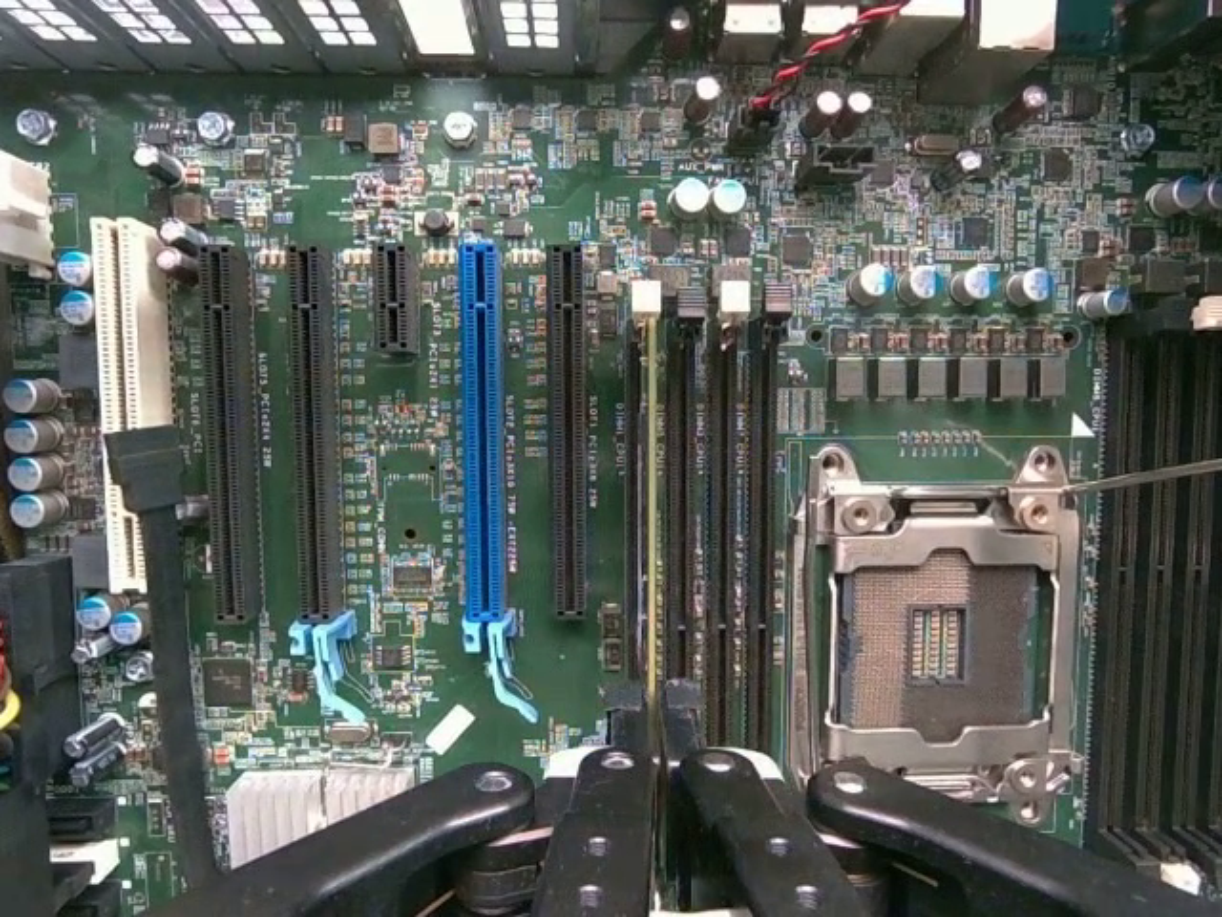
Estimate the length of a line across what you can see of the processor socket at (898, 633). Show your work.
Physical size ≈ 7.7 cm
Endpoints: (789, 632), (1073, 635)
Apparent size = √((1073 − 789)² + (635 − 632)²) = 284 px
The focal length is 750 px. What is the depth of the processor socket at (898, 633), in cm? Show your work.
Distance = focal length × physical size ÷ apparent size = 750 × 7.7 ÷ 284 = 20.3 cm
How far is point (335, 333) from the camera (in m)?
0.186
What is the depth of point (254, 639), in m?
0.190
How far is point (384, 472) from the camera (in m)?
0.189
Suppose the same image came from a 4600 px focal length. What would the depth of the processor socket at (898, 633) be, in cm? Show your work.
Distance = focal length × physical size ÷ apparent size = 4600 × 7.7 ÷ 284 = 124.7 cm
